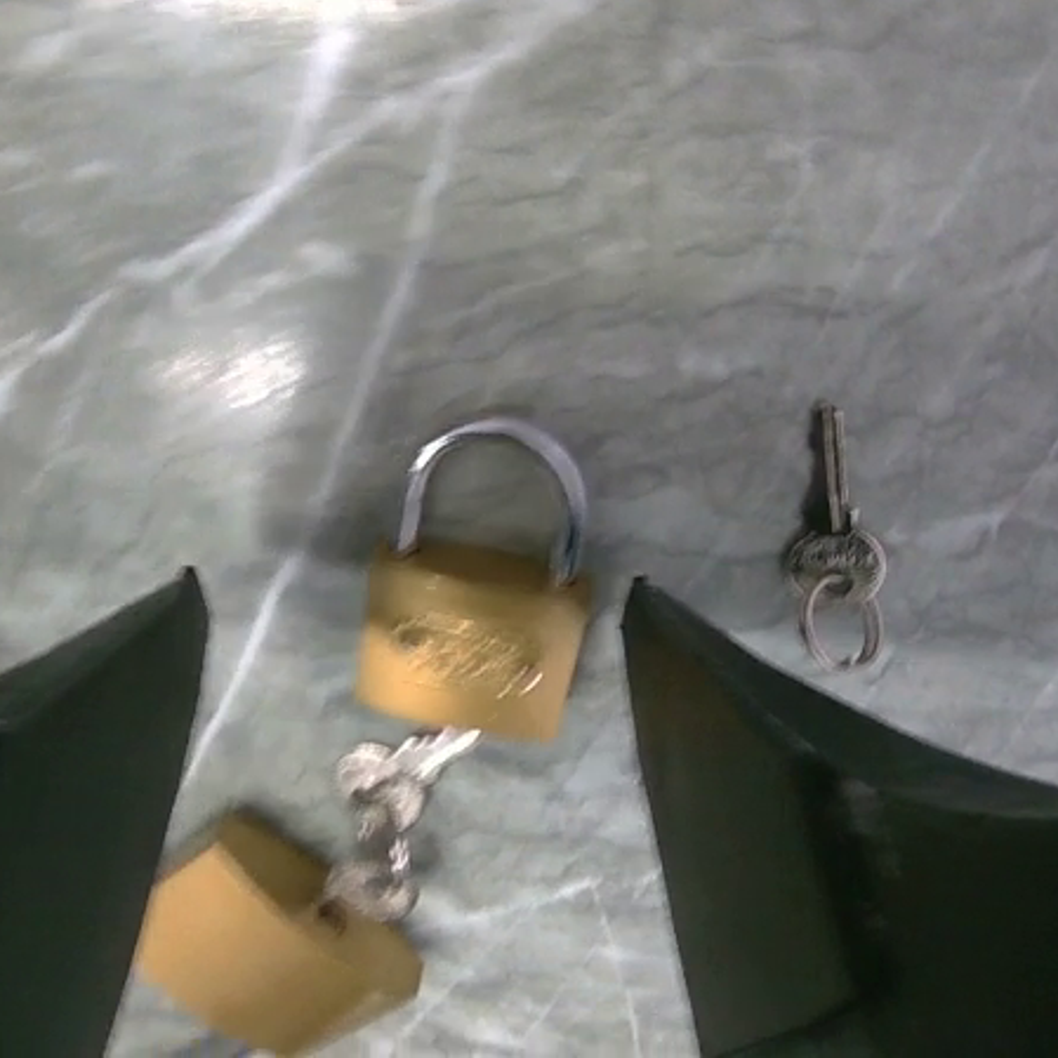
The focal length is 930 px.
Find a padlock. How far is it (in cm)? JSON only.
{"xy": [470, 627], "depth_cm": 15.1}
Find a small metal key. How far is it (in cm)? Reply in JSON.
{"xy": [837, 569], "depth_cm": 14.9}
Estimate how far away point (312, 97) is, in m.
0.130
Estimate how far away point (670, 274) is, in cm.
13.3
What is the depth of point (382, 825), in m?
0.189
